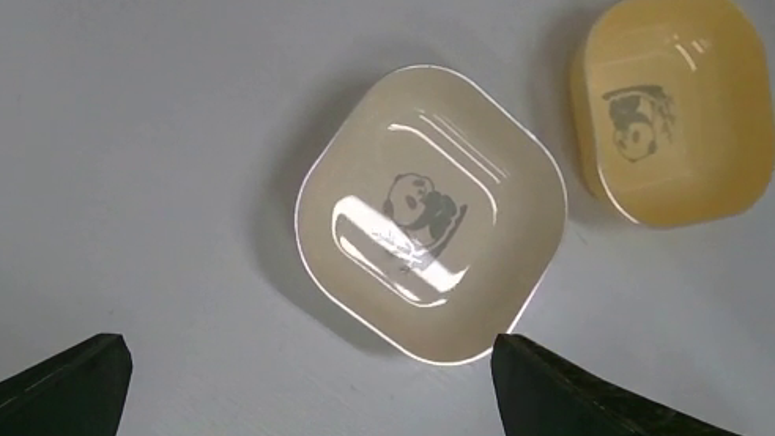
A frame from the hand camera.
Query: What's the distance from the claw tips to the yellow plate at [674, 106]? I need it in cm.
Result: approximately 37.4 cm
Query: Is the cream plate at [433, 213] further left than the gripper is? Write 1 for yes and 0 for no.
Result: 0
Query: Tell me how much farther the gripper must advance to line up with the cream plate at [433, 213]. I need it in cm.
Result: approximately 17.5 cm
